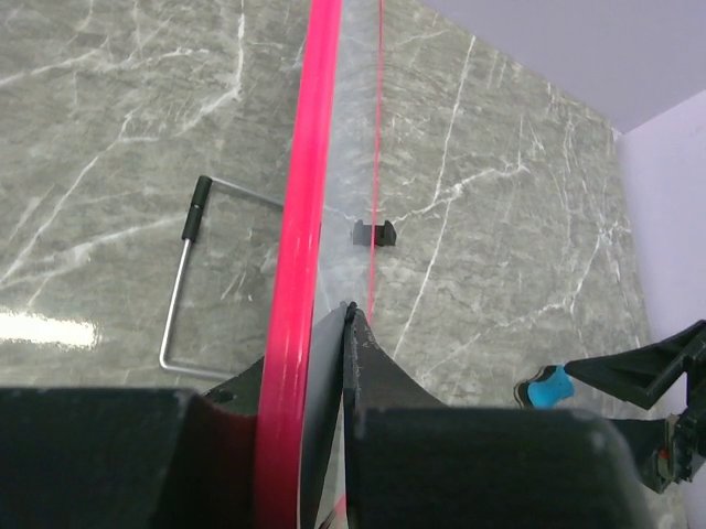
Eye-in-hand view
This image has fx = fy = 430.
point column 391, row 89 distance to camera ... 496 mm.
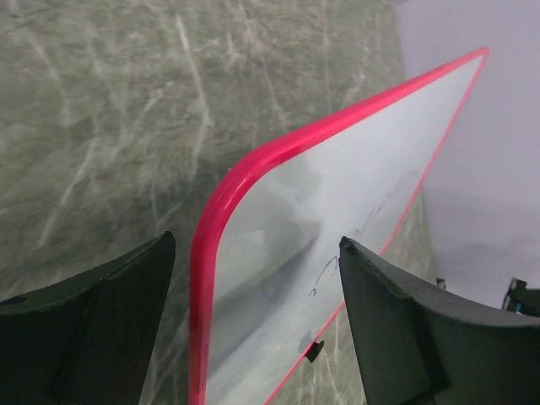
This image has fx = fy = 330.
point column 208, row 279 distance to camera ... 93 mm.
